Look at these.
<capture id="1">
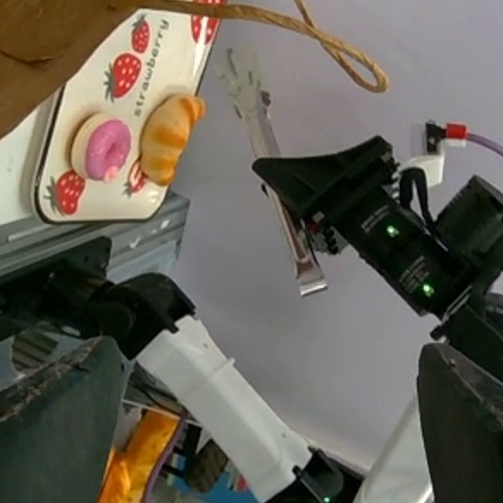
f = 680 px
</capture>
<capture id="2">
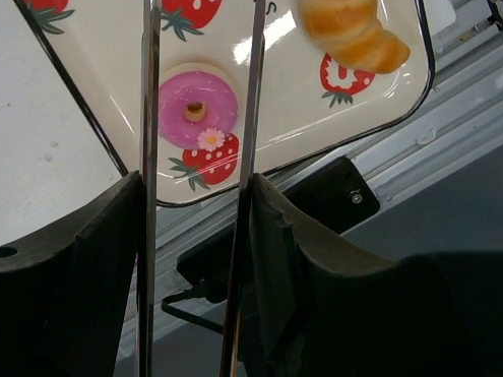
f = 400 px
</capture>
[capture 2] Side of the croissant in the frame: right.
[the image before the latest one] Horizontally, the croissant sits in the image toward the left.
